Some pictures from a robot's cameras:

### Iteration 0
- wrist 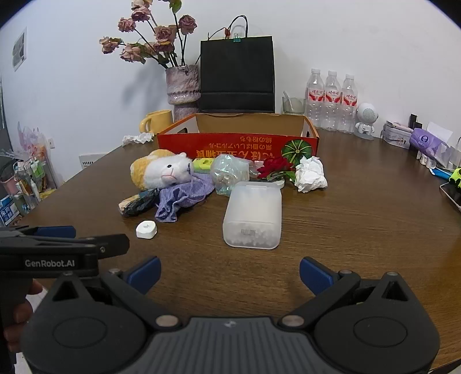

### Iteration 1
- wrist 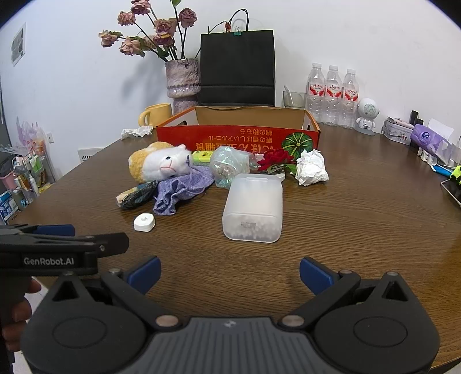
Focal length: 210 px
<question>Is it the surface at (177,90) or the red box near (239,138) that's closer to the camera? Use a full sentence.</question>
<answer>Looking at the surface at (177,90) and the red box near (239,138), the camera sits closer to the red box near (239,138).</answer>
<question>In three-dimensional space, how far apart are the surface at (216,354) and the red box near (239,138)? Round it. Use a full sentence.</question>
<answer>A string stretched from the surface at (216,354) to the red box near (239,138) would measure 0.38 m.</answer>
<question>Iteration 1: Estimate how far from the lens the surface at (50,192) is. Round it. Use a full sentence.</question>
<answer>In camera coordinates, the surface at (50,192) has a depth of 0.37 m.</answer>
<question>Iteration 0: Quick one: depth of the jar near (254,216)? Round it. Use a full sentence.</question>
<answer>The distance between the lens and the jar near (254,216) is 0.23 m.</answer>
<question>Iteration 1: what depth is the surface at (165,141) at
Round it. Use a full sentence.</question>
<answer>The estimated depth of the surface at (165,141) from the camera is 0.42 m.</answer>
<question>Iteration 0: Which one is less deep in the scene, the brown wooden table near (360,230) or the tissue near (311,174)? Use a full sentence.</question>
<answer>The brown wooden table near (360,230) and the tissue near (311,174) differ in depth, and the closer of them is the brown wooden table.</answer>
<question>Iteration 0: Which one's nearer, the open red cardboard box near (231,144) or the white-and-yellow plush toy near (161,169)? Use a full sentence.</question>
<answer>Depth-wise, of the open red cardboard box near (231,144) and the white-and-yellow plush toy near (161,169), the nearer is the white-and-yellow plush toy.</answer>
